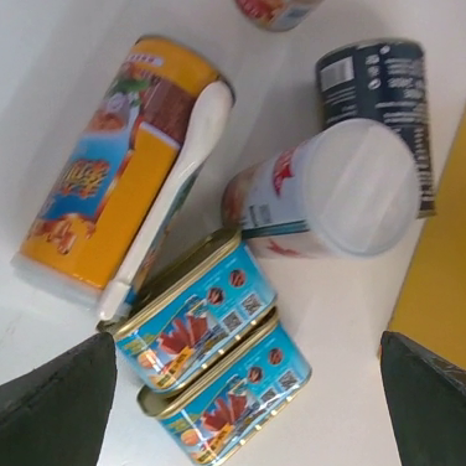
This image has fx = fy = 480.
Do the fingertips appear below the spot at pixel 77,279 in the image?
Yes.
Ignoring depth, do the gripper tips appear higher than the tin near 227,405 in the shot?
Yes.
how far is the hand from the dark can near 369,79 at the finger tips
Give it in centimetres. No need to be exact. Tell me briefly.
The gap is 22 cm.
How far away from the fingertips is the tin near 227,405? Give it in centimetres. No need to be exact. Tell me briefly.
Distance is 14 cm.
